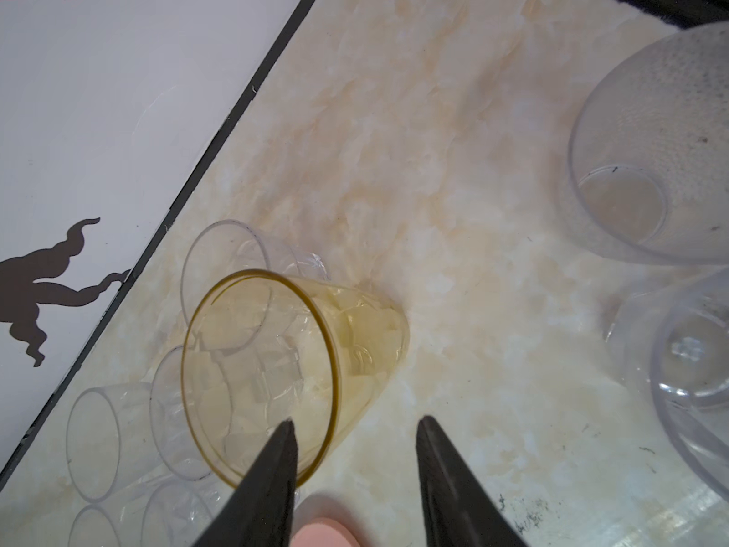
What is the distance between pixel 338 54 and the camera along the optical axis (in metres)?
0.28

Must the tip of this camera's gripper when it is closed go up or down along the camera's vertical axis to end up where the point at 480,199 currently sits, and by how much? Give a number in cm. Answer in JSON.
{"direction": "up", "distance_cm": 9.7}

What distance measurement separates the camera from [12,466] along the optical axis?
0.53 m

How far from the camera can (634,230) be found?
0.19 m

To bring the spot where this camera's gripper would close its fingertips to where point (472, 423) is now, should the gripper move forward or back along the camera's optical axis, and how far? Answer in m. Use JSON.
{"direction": "forward", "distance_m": 0.124}

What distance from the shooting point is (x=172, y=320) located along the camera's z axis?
0.35 metres

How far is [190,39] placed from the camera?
0.963 feet

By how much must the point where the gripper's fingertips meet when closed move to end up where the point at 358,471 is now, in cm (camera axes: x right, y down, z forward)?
(-0.2, 10.2, 15.6)

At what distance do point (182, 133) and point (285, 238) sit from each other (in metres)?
0.19

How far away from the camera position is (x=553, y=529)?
0.20 m

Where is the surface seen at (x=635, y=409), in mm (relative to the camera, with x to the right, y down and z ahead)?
(157, 73, 185)

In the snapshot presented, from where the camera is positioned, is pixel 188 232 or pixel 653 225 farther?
pixel 188 232

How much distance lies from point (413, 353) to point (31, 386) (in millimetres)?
593

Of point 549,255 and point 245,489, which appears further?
point 549,255

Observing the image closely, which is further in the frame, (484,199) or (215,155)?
(215,155)

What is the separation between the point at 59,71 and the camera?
0.26m

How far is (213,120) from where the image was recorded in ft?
1.17

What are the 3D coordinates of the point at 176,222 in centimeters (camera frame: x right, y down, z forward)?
(-22.7, -5.8, 36.1)

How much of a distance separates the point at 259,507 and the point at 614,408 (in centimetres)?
21.3

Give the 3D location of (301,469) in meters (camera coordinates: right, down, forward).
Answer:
(-0.023, 0.068, 0.116)

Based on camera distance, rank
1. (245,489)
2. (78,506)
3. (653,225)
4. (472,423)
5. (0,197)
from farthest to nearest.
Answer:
(78,506) > (0,197) > (472,423) > (653,225) > (245,489)

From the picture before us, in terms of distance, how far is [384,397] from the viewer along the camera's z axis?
0.809 ft

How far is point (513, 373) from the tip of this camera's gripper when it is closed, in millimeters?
155

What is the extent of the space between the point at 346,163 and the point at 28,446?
0.65 metres

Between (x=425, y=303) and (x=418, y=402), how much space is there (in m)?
0.07

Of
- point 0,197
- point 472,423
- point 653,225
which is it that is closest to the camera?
point 653,225

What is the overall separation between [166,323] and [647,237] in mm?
444
